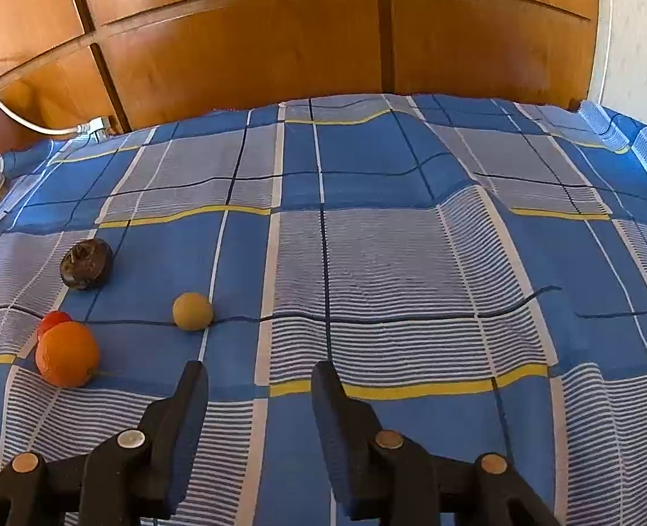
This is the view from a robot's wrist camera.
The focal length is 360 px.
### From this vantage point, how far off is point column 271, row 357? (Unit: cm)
19.3 cm

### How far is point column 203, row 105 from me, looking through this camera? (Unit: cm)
45.3 cm

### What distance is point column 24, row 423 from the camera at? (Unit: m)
0.144 m

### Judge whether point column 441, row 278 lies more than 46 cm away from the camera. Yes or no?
No

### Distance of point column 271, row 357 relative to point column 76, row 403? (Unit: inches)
4.9 in

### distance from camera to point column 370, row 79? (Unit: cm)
45.3 cm

